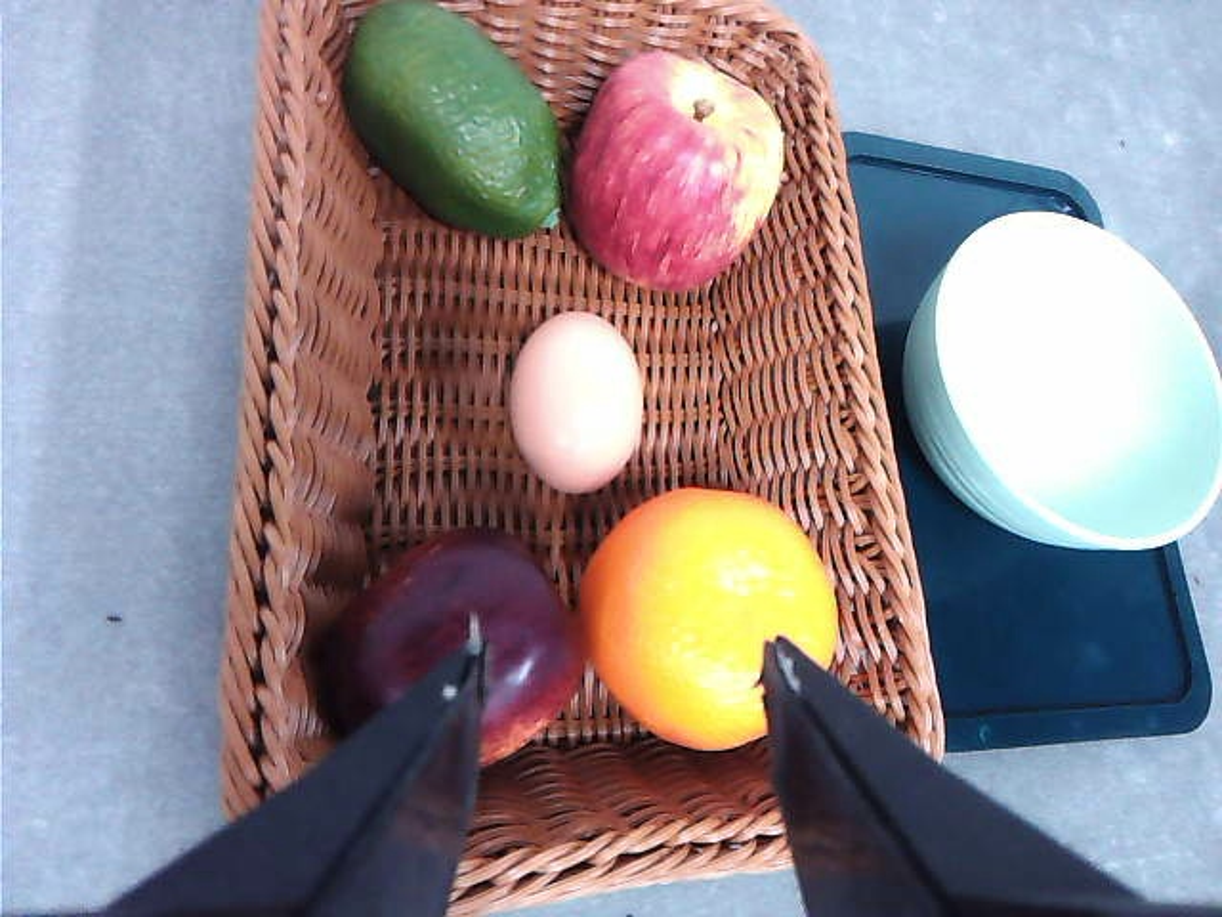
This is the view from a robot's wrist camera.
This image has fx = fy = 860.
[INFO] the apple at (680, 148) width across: 66 mm
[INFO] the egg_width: 42 mm
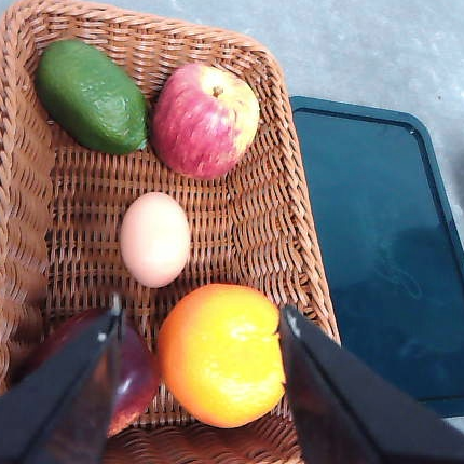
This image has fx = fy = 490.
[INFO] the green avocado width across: 54 mm
